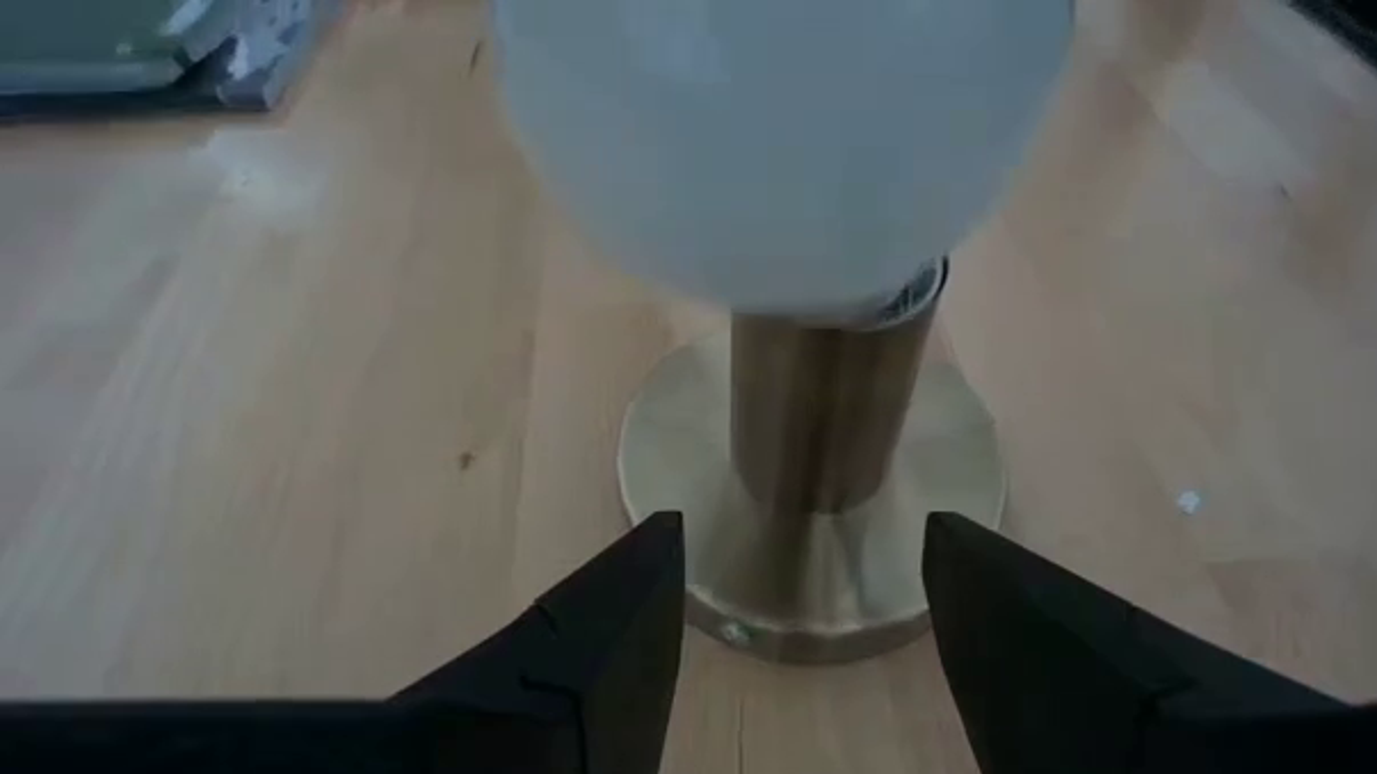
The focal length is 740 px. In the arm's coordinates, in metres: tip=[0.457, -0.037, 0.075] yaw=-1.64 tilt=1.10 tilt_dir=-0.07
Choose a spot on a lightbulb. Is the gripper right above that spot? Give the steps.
Lightbulb: at (775, 138)
Going straight down, the gripper lands at: (783, 723)
Offset right in the picture ≈ -0.006 m
Offset up in the picture ≈ 0.013 m
Picture right, in the arm's axes = (cos(yaw), sin(yaw)) = (cos(-1.64), sin(-1.64)) = (-0.069, -0.998)
Picture up, in the arm's axes = (-sin(yaw), cos(yaw)) = (0.998, -0.069)
Move = offset right × picture right + offset up × picture up = -0.006 × (-0.069, -0.998) + 0.013 × (0.998, -0.069) = (0.013, 0.005) m
New position = tip + move = (0.457, -0.037) + (0.013, 0.005) = (0.470, -0.032) m
Distance to move = √(0.013² + 0.005²) = 0.014 m
Lined up (within 0.02 m)? 0.014 < 0.02, so yes
